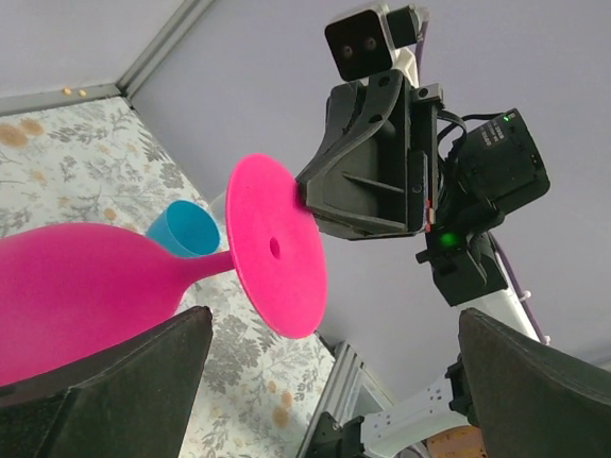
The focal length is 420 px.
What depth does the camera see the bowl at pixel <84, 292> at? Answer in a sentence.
That's 171 mm.
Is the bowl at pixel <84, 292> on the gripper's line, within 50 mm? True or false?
False.
